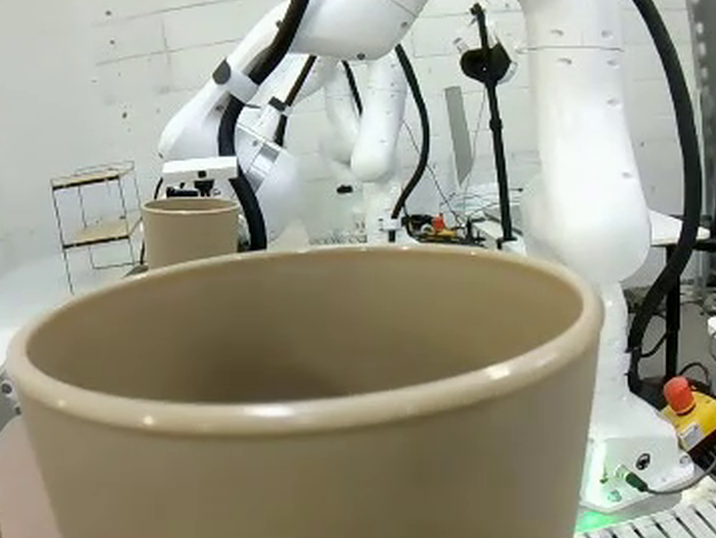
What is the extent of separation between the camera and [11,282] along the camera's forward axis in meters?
2.597

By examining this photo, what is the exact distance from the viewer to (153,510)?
0.065 meters

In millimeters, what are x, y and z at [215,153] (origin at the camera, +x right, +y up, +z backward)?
(-145, 121, -738)

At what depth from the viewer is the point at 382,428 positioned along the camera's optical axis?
0.201ft

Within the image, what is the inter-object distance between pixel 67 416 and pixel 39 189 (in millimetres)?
3665

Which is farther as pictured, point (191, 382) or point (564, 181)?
point (564, 181)

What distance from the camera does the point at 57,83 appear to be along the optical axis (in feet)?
10.757

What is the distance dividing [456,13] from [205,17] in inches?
47.52

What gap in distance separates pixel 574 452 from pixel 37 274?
9.319 feet

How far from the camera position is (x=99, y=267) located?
7.462 feet

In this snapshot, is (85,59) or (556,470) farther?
(85,59)

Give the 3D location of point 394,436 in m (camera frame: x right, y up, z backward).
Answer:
(0.003, -0.014, -0.062)

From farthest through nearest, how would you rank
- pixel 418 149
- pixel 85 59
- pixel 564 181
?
1. pixel 85 59
2. pixel 418 149
3. pixel 564 181

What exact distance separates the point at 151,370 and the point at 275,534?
6.2 centimetres

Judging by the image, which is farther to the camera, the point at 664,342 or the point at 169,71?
the point at 169,71

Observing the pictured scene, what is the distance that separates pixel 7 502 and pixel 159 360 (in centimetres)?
75.0

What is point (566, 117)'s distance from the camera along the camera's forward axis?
717mm

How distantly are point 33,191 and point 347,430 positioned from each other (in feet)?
12.085

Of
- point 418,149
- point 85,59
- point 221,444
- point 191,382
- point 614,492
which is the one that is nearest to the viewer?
point 221,444

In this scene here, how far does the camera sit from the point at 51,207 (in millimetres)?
3395

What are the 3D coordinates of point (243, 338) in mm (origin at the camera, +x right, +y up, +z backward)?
(-20, -12, -128)

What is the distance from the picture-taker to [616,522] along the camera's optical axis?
79.7 centimetres

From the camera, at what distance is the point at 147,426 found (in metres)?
0.062
